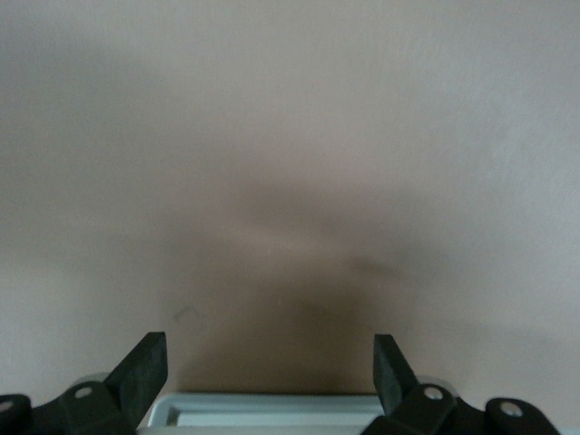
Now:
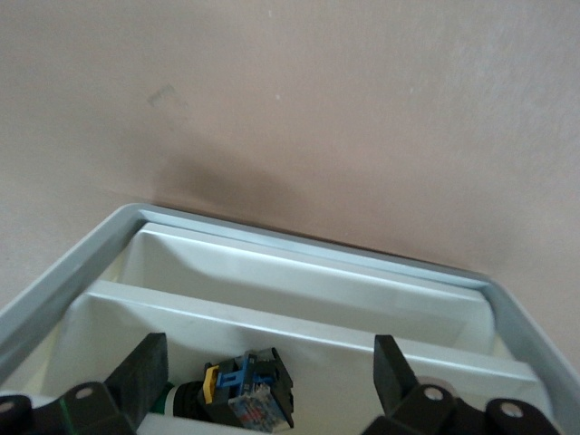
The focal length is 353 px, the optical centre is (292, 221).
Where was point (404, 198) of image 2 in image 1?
hidden
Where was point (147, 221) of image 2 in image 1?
[179, 411]
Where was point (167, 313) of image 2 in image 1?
out of view
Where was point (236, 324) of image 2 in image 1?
out of view
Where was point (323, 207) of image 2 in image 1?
[321, 373]
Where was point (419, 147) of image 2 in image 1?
[389, 323]
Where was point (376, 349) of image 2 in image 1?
on the gripper
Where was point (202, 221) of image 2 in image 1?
[225, 404]
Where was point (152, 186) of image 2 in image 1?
[178, 380]
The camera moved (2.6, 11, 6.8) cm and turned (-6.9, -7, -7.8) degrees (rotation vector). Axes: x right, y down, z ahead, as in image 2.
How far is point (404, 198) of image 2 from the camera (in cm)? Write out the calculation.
Same point in image 1: hidden, so can't triangulate
Depth ≈ 24.1 cm
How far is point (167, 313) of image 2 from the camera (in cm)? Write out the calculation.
Same point in image 1: out of view, so can't triangulate
Depth ≈ 18.0 cm
